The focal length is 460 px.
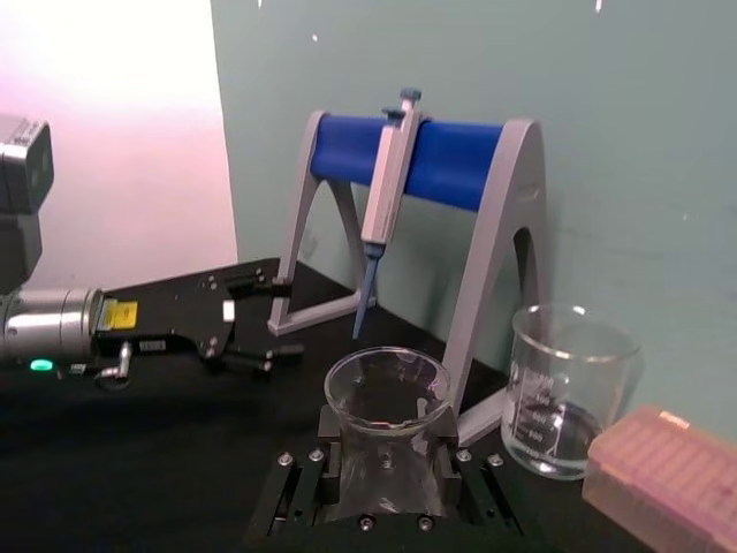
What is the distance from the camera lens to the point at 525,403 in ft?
1.178

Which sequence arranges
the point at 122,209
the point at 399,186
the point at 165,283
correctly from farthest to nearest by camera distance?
the point at 122,209, the point at 165,283, the point at 399,186

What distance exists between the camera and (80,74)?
0.850m

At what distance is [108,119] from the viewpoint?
0.897m

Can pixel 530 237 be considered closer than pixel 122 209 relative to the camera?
Yes

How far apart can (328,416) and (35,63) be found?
97.9 cm

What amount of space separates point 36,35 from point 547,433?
3.344 feet

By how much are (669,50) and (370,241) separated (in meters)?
0.266

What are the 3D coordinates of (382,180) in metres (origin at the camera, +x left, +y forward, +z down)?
(-0.015, 0.400, -0.085)

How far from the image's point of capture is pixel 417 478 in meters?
0.150

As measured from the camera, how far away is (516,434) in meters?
0.377

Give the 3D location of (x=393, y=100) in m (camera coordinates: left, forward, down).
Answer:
(-0.034, 0.565, -0.220)

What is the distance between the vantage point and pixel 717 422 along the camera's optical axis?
0.347 metres

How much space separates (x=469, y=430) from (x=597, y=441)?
106 millimetres

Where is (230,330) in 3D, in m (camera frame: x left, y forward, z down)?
(0.102, 0.342, 0.040)

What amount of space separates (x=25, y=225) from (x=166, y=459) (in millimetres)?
223

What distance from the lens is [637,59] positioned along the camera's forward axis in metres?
0.338

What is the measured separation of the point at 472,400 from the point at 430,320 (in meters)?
0.151

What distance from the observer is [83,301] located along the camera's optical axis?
1.050 ft

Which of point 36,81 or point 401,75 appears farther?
point 36,81

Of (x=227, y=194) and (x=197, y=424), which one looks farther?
(x=227, y=194)

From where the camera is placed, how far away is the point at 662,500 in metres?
0.296

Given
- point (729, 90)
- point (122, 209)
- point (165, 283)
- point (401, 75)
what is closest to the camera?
point (729, 90)
